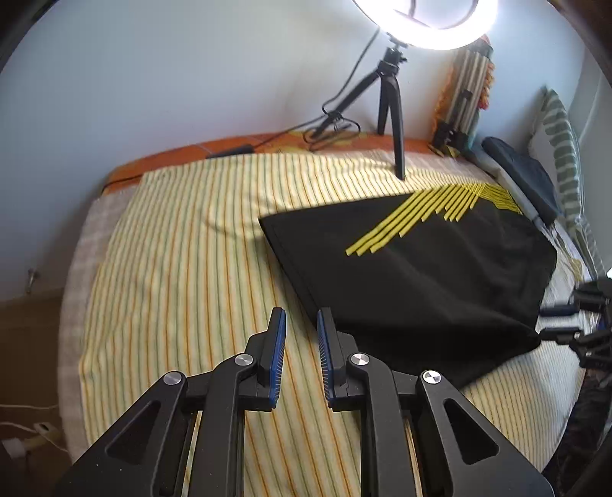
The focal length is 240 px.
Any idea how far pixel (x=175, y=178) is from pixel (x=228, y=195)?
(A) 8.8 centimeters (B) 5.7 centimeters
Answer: A
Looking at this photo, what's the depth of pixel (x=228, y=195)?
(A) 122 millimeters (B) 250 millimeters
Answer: B
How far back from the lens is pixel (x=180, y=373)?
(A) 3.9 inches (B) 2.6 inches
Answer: B
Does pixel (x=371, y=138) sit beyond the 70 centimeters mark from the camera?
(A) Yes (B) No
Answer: B
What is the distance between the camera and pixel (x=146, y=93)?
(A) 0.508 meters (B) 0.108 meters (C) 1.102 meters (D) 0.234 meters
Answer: D
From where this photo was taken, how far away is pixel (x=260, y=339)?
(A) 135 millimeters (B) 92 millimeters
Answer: B
